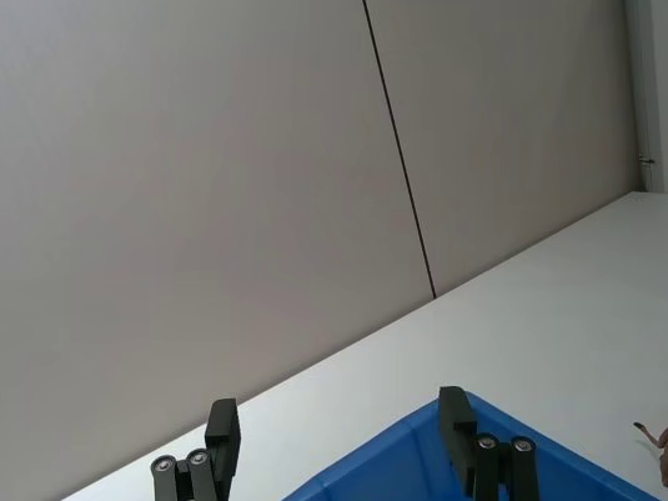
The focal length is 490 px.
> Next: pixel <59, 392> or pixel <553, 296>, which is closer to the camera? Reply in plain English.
Of pixel <553, 296> and pixel <59, 392>, the one nearer the lens is pixel <59, 392>.
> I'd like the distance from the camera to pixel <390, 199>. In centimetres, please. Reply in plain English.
From the viewpoint of this photo, pixel <390, 199> is 59.3 cm away.
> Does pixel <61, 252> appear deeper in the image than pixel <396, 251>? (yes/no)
No
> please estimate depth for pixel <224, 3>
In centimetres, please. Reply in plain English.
The depth at pixel <224, 3> is 46.1 cm.
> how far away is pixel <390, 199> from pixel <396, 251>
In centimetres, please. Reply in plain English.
Between pixel <396, 251> and pixel <390, 199>, the distance is 6.6 cm.
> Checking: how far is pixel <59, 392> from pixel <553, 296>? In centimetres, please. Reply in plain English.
A straight line from pixel <59, 392> to pixel <553, 296> would be 53.4 cm long.
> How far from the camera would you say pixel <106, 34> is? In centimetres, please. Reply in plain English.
Measured from the camera, pixel <106, 34> is 41.5 cm away.
